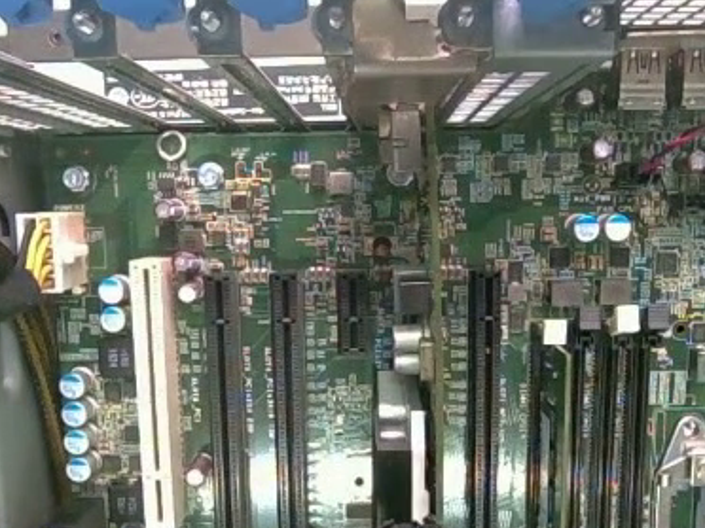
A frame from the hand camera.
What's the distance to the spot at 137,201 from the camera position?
~23.4 centimetres
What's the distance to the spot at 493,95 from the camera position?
~16.7 centimetres
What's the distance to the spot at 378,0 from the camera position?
~12.2 centimetres
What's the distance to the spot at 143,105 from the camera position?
~18.6 centimetres
